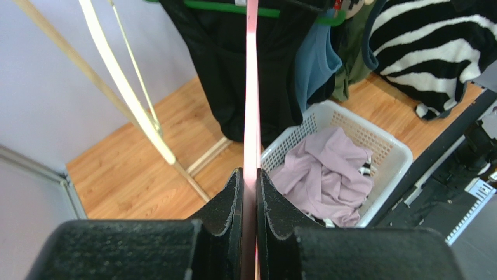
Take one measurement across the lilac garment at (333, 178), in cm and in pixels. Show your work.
Real size: about 21.6 cm
Edge pixels: (294, 148), (362, 202)
Size in the image = sqrt((362 - 294)^2 + (202 - 148)^2) = 87 px
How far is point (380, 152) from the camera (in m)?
0.622
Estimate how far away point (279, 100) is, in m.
0.540
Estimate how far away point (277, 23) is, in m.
0.378
